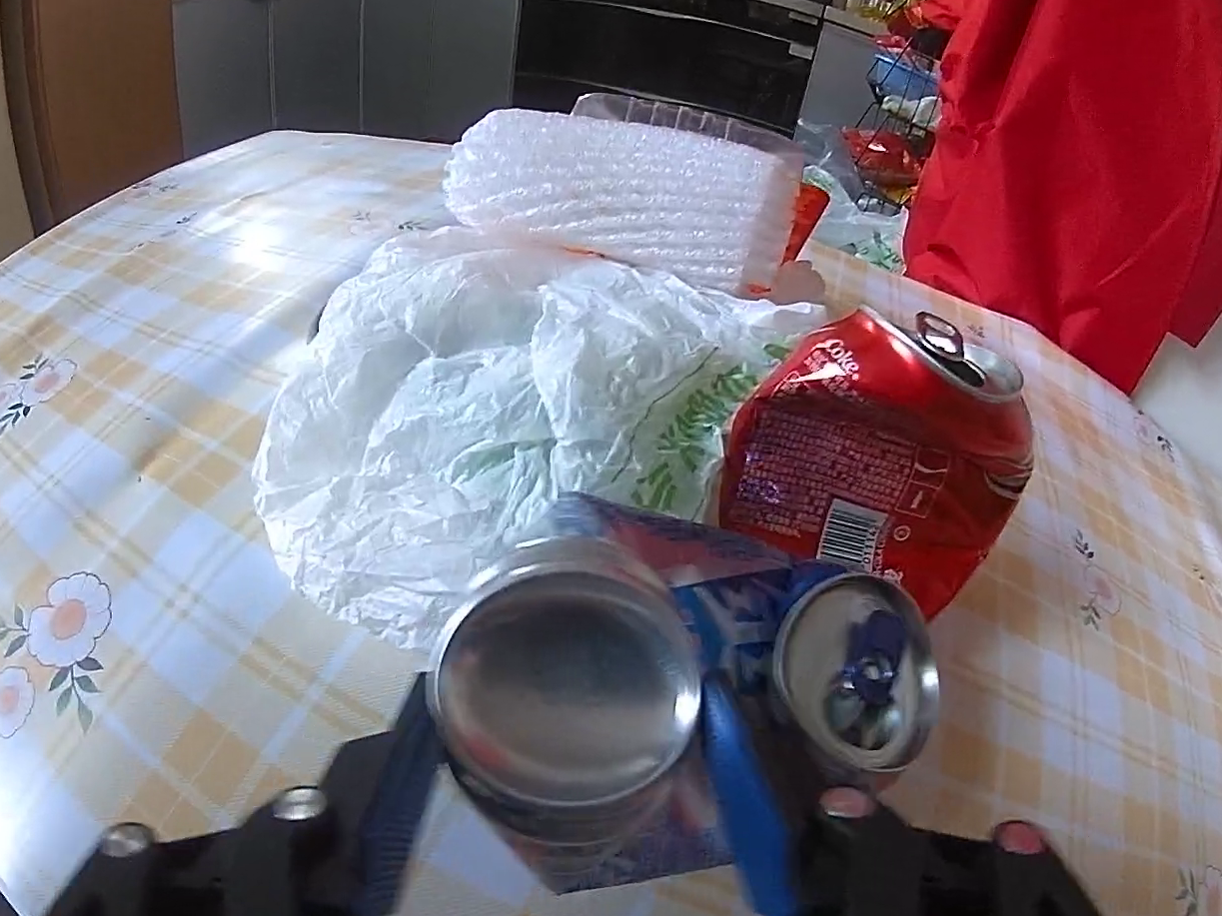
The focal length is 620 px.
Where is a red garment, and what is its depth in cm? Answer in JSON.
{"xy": [1041, 181], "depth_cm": 30.3}
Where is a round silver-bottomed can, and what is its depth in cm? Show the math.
Position in the image: (564, 672)
Endpoints: (474, 580), (661, 804)
Size in pixels = √((661 - 474)² + (804 - 580)²) = 292 px
Real size ≈ 5.4 cm
Depth = focal length · real size / size in pixels = 620 · 5.4 / 292 = 11.5 cm
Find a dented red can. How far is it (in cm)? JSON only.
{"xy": [880, 452], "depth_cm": 15.3}
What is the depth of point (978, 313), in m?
0.40
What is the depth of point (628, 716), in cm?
10.8
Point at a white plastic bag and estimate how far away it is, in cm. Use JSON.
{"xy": [475, 380], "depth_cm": 17.3}
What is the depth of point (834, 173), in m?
1.03
